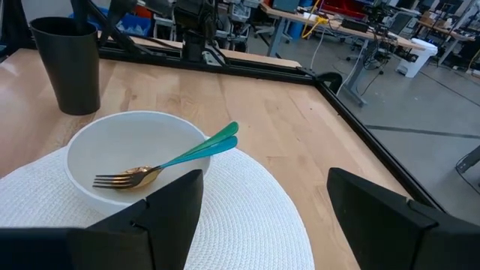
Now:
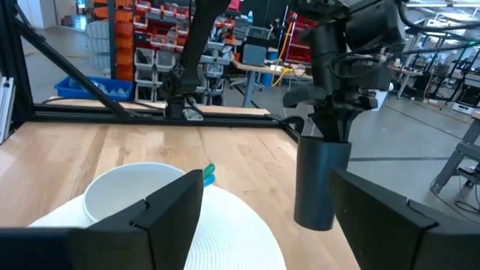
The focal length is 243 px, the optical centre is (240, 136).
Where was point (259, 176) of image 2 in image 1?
[287, 140]
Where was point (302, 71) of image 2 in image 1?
[339, 23]
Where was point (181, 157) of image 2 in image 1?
[196, 107]
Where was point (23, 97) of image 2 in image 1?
[14, 17]
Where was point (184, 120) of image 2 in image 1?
[203, 64]
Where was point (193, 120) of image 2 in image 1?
[213, 65]
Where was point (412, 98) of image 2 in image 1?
[455, 67]
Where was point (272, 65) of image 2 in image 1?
[306, 13]
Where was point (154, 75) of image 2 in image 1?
[173, 12]
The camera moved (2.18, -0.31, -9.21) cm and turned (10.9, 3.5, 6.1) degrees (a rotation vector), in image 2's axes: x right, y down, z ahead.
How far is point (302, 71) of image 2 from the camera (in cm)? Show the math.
Same point in image 1: (339, 23)
Lens distortion: small
Corrected for the turn = (339, 23) rotated by (-10.9, -3.5, -6.1) degrees = (307, 69)
Disparity in x = 307 − 302 = 5 px, too small to triangulate
Depth ≈ 255.5 cm
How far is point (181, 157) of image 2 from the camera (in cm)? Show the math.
Same point in image 1: (196, 107)
Lens distortion: small
Corrected for the turn = (196, 107) rotated by (-10.9, -3.5, -6.1) degrees = (180, 159)
Disparity in y = 159 − 157 = 2 px, too small to triangulate
Depth ≈ 57.4 cm
